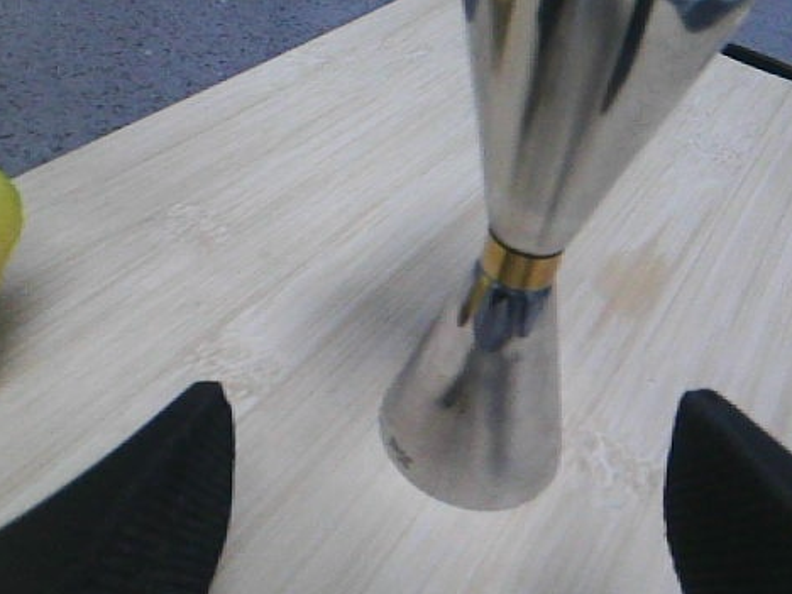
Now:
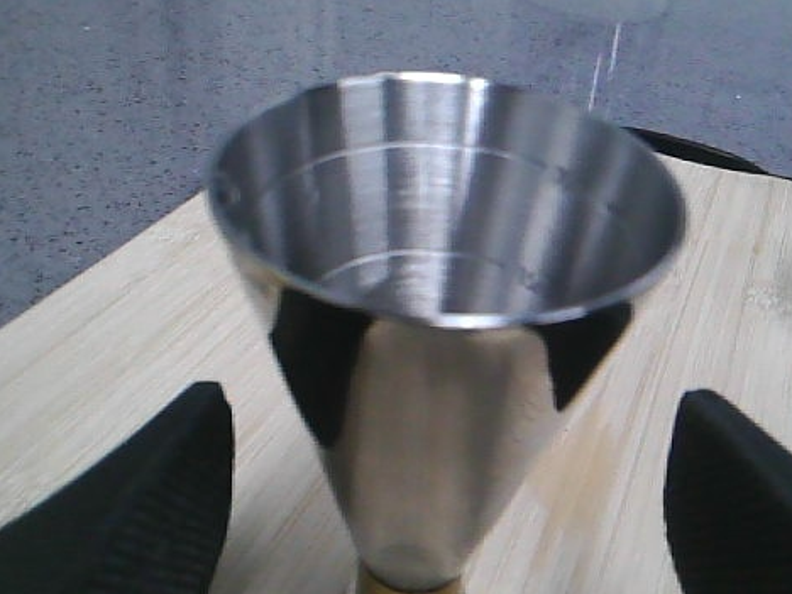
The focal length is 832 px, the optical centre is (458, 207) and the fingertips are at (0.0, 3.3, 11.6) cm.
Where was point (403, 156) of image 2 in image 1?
out of view
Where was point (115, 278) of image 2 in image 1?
[260, 85]
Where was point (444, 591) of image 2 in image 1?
[545, 262]
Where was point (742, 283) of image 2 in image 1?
out of view
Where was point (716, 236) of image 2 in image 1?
[780, 134]
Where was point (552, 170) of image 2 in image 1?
out of view
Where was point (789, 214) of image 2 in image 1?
out of view
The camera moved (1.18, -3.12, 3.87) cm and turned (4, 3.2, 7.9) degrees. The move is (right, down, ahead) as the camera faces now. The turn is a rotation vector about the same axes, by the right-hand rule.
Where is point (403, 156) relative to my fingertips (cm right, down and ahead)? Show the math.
Same point in image 1: out of view, so can't triangulate
Estimated depth ≈ 10.0 cm
Right of the camera = (x - centre x) · depth / focal length = (403 - 458) · 10.0 / 832 = -0.7 cm
Down from the camera = (y - centre y) · depth / focal length = (156 - 207) · 10.0 / 832 = -0.6 cm
From the fingertips = (right, down, depth) - fingertips = (-0.7, -0.6, 10.0) - (0.0, 3.3, 11.6) = (-0.7, -3.9, -1.6) cm
Between the fingers? no
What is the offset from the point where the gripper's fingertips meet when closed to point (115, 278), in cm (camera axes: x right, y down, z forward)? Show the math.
Same point in image 1: (260, 85)
Lens distortion: small
With the camera's turn undone = (260, 85) rotated by (-4, -3.2, -7.9) degrees = (201, 174)
Disparity in y = 174 - 278 = -104 px
Pixels from centre = 174 - 207 = -33 px
Depth = (focal length · move down - pixels from centre · move ahead) / disparity = (832 · (-3.12) - (-33) · 3.87) / (-104) = (-2595.84 - (-127.71)) / (-104) = -2468.13 / (-104) = 23.7 cm
Right of the camera = (x - centre x) · depth / focal length = (115 - 458) · 23.7 / 832 = -9.8 cm
Down from the camera = (y - centre y) · depth / focal length = (278 - 207) · 23.7 / 832 = 2.0 cm
From the fingertips = (right, down, depth) - fingertips = (-9.8, 2.0, 23.7) - (0.0, 3.3, 11.6) = (-9.8, -1.3, 12.1) cm
Between the fingers? no
